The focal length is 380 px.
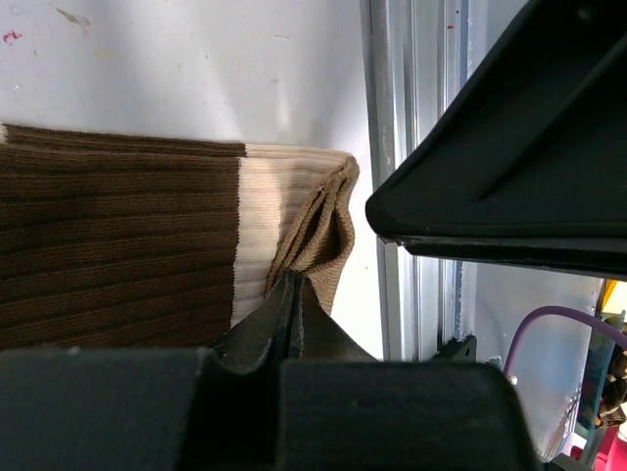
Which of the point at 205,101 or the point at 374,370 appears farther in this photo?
the point at 205,101

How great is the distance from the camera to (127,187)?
10.4 cm

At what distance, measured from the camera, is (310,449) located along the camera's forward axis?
29 millimetres

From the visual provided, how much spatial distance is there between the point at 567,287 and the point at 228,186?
524mm

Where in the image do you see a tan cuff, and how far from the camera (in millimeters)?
(323,221), 147 millimeters

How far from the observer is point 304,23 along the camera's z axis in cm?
13.9

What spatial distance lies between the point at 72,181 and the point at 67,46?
0.033 m

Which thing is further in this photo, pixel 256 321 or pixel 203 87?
pixel 203 87

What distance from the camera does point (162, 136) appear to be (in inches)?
4.46

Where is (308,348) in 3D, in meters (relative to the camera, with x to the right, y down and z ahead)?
(-0.001, 0.023, 0.079)

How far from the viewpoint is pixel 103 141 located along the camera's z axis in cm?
10.1

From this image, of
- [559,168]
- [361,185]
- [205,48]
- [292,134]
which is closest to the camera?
[559,168]

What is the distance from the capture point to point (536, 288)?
1.312ft

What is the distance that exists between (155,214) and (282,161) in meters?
0.050

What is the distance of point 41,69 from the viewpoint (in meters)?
0.091

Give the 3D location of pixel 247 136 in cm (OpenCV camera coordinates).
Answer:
(-2.2, -3.5, 13.3)

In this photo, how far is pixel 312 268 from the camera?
0.150 meters

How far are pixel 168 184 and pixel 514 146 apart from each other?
0.094 m
